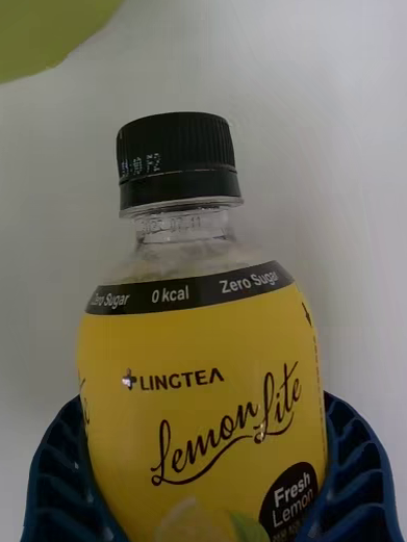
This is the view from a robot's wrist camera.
The camera sees the yellow-labelled bottle at <201, 396> at a depth of 0.098 metres.
The distance of the surface at <226, 306> from the yellow-labelled bottle at <201, 396> is about 0.023 metres.
The distance from the surface at <287, 135> to the surface at <69, 396> is 0.118 metres.
The Euclidean distance from the surface at <302, 496> to the surface at <269, 268> measures 0.061 metres.
Straight-line distance, the surface at <57, 222> to the surface at <153, 187>: 0.044 metres.
In this photo, of the surface at <153, 187> and the surface at <57, 222>, the one closer to the camera is the surface at <153, 187>.
The surface at <69, 396> has a depth from the camera of 0.143 metres.
